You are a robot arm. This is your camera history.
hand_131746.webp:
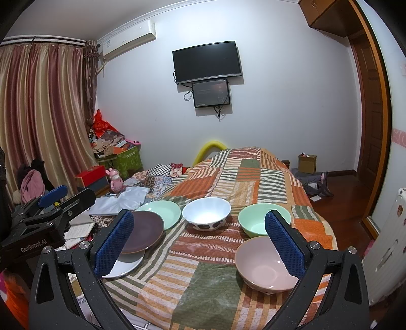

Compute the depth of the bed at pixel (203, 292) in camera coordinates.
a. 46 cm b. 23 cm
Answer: b
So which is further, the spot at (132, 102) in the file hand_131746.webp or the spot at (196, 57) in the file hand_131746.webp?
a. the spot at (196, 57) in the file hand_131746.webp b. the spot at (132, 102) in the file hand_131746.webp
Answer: b
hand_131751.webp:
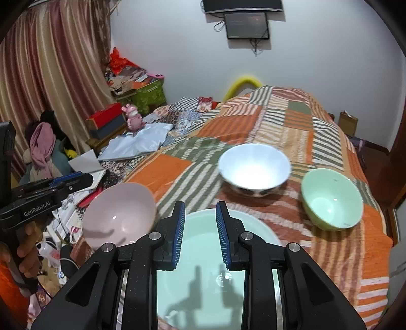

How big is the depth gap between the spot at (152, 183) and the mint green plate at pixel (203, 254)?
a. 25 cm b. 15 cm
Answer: b
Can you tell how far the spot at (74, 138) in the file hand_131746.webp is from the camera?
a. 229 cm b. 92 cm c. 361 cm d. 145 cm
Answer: d
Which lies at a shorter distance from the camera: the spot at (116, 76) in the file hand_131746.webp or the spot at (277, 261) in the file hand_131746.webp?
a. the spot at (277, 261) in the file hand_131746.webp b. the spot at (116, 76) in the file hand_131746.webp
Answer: a
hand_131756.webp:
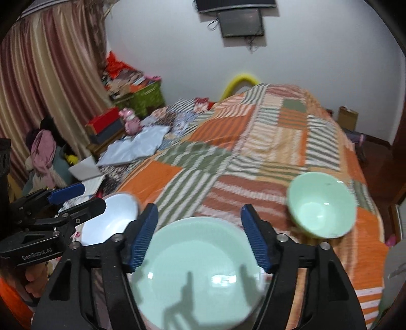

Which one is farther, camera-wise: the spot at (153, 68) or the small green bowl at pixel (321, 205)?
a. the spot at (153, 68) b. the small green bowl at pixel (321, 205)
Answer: a
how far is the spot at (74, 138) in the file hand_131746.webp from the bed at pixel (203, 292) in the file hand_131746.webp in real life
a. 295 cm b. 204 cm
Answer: b
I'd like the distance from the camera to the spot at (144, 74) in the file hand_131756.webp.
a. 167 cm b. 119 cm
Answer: a
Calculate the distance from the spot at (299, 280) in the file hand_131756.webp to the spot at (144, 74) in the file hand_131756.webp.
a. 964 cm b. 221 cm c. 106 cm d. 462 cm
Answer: b
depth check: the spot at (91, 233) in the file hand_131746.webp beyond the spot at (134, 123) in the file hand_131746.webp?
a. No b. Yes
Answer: a
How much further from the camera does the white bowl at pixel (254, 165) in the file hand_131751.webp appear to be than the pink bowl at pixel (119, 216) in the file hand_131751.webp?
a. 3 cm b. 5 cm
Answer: b
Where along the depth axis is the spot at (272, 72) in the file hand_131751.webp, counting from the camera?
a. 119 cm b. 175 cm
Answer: a
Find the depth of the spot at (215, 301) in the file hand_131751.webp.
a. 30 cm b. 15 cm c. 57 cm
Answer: b
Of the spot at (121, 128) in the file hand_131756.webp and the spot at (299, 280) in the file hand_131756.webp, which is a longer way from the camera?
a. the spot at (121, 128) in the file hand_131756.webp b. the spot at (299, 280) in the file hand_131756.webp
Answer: a
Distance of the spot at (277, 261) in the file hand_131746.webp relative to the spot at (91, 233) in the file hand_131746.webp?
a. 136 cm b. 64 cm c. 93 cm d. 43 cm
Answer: c
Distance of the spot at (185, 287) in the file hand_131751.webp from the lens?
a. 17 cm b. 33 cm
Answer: a
